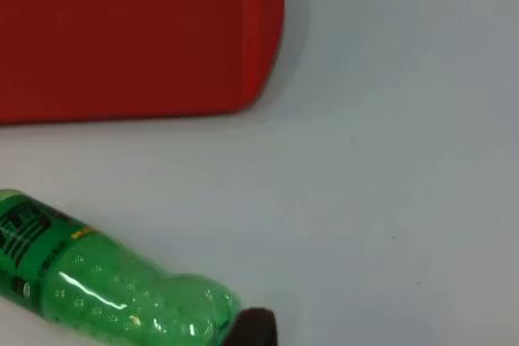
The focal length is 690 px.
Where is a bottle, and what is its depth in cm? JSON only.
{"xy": [9, 242], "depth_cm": 39.7}
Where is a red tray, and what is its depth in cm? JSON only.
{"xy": [92, 22], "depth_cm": 60.8}
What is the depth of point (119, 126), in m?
0.532
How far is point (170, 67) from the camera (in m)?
0.569
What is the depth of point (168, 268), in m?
0.450
